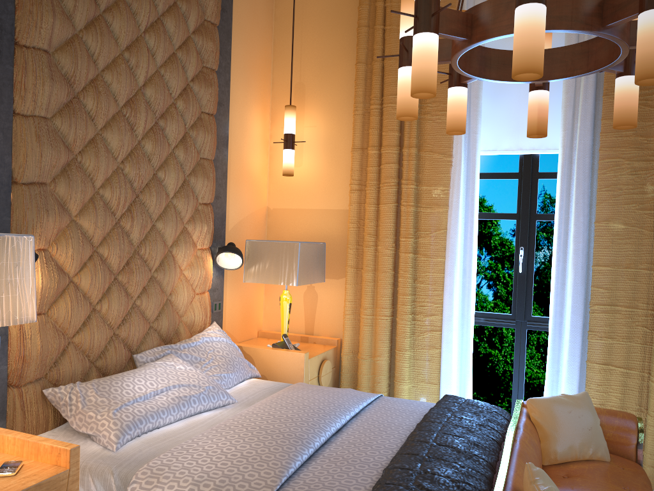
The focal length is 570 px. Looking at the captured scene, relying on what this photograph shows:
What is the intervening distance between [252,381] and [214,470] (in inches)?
57.1

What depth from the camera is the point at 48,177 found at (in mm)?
2551

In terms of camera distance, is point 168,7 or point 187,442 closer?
point 187,442

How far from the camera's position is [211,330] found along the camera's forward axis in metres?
3.62

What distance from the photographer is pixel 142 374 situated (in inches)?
113

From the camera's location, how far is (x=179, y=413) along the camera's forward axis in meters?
2.71

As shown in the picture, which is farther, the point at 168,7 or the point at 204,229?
the point at 204,229

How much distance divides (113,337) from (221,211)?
1.26 metres

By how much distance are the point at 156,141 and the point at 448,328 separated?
2.27 meters

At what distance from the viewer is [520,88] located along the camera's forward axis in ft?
13.5

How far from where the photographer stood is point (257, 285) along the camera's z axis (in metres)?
4.57

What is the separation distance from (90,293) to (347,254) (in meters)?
1.92

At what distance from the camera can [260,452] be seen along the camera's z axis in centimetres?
228

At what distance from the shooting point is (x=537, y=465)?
8.06 feet

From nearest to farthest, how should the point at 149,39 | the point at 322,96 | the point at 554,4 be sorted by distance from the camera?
the point at 554,4 < the point at 149,39 < the point at 322,96

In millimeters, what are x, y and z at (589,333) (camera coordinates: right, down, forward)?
(1698, 490, 3658)

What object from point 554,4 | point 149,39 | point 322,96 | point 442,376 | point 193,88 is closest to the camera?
point 554,4

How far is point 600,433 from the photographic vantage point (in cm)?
284

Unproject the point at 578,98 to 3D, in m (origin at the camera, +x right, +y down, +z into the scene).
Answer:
(1.64, -1.03, 3.69)

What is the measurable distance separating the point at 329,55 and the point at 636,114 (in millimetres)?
2679

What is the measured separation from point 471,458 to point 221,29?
10.1 feet

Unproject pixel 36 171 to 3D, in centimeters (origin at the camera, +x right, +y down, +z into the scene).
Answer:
(-127, -37, 247)

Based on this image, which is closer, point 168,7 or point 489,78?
point 489,78
